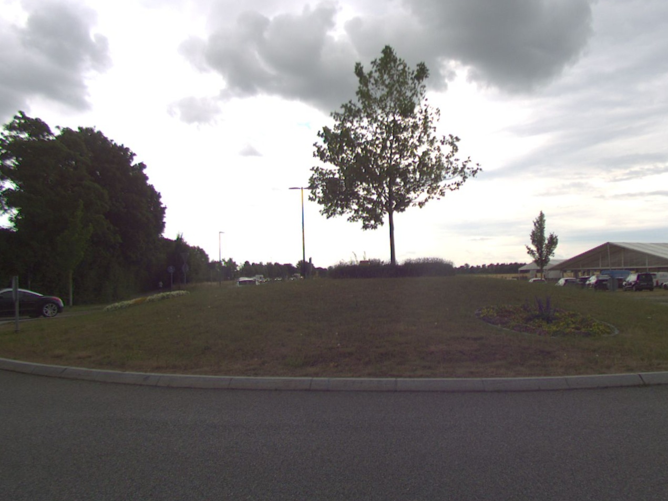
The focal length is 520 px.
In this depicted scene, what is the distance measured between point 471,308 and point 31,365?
317 inches

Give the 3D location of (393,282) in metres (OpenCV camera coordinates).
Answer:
(1.71, 0.87, 14.71)

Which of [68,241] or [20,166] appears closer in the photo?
[68,241]

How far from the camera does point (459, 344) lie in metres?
8.32

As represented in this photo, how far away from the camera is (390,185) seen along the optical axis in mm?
16353

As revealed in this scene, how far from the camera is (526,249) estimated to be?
117 feet

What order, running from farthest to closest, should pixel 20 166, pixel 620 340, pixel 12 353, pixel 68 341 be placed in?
1. pixel 20 166
2. pixel 68 341
3. pixel 12 353
4. pixel 620 340

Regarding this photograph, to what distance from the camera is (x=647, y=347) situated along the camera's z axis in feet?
26.9

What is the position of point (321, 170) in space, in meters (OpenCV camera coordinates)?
(-0.41, -2.78, 18.98)

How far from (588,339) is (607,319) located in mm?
2446

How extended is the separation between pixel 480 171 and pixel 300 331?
9.42 m

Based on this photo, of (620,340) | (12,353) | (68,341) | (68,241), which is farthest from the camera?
(68,241)

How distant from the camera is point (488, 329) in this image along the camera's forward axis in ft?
30.5

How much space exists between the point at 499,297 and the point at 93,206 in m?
32.1

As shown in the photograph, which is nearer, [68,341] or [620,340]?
[620,340]

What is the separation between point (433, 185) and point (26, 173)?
3050 cm

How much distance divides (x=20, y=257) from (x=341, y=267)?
25938mm

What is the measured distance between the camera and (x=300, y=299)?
1237 centimetres

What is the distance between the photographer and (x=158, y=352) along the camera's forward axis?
28.6 ft

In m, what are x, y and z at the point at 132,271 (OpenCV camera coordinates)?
(-23.42, 2.44, 63.12)

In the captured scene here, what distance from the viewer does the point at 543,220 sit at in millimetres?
35356

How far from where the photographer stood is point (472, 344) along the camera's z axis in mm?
8310

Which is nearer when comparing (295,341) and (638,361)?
(638,361)
